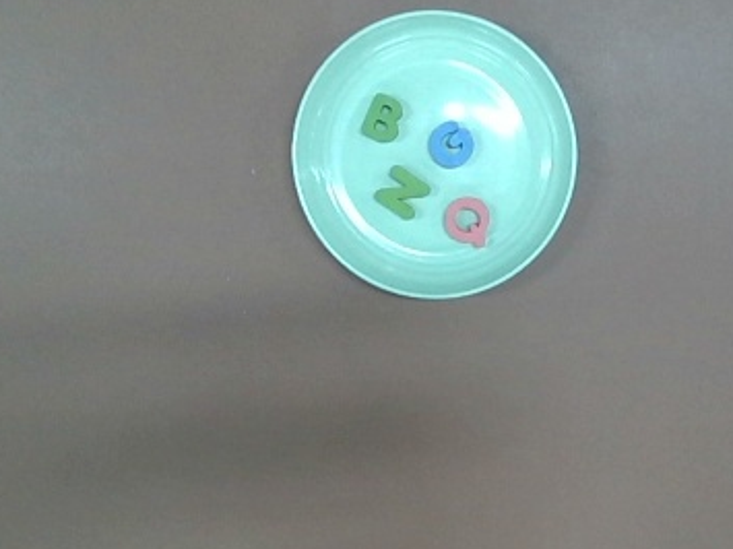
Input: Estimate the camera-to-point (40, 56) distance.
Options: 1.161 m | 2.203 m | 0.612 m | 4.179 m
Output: 0.612 m
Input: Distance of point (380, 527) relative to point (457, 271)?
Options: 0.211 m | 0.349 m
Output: 0.211 m
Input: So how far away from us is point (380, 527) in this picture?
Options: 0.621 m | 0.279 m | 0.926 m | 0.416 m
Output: 0.621 m
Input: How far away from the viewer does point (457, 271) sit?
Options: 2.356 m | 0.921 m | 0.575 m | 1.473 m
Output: 0.575 m
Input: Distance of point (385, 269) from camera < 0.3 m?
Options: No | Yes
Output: No
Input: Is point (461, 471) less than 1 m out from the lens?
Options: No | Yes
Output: Yes
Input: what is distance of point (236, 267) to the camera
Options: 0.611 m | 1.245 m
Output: 0.611 m
